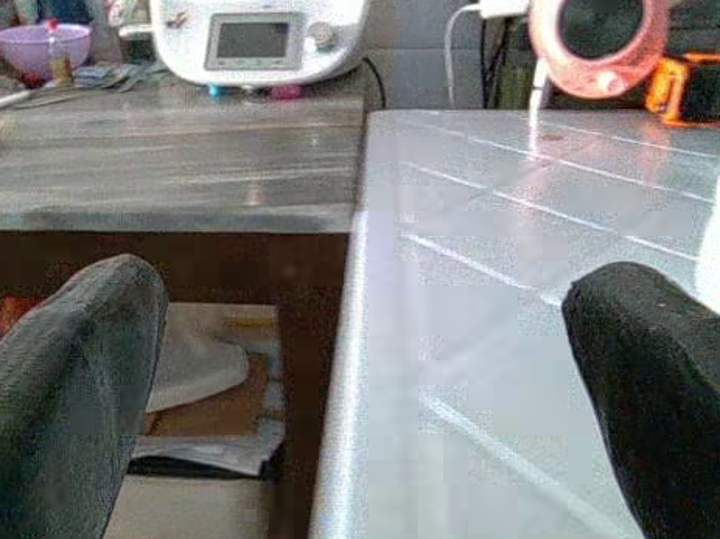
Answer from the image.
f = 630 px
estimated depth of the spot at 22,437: 6.0 cm
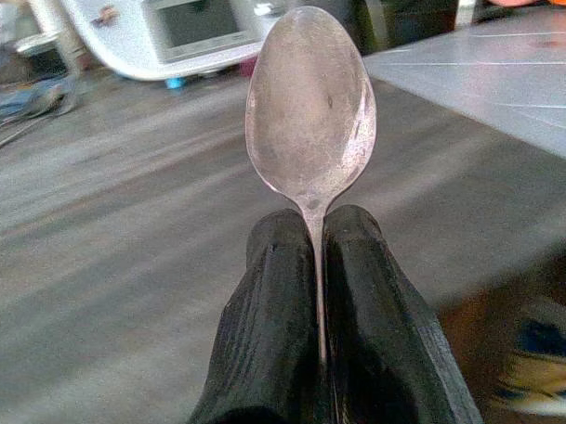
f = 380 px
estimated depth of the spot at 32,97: 50.0 cm
